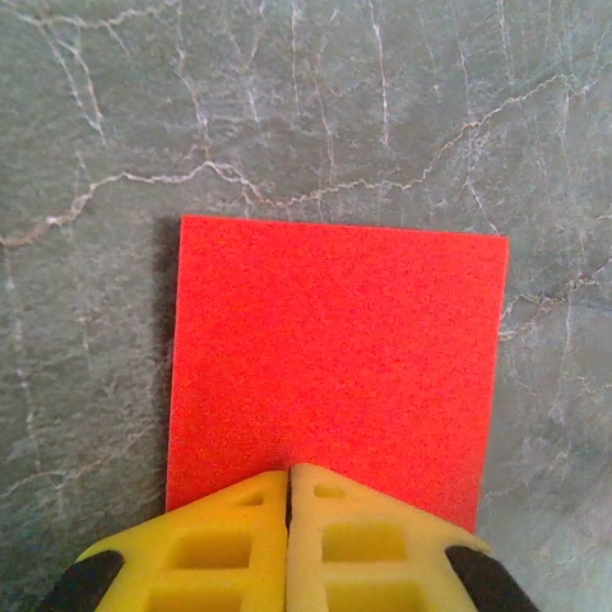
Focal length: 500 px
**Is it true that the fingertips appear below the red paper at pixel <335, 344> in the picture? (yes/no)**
Yes.

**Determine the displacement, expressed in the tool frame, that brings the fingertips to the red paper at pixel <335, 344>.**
Right 7 millimeters / up 27 millimeters / forward 9 millimeters.

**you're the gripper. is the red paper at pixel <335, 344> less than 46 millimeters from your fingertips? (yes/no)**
Yes.

